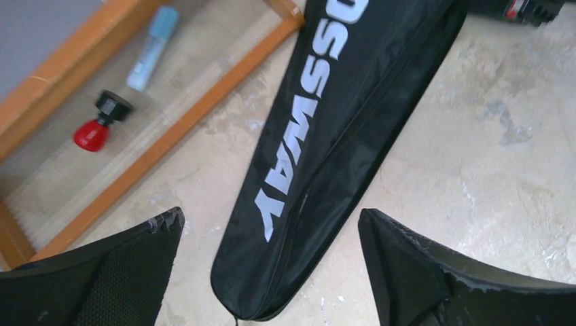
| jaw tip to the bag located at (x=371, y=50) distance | 238 mm. |
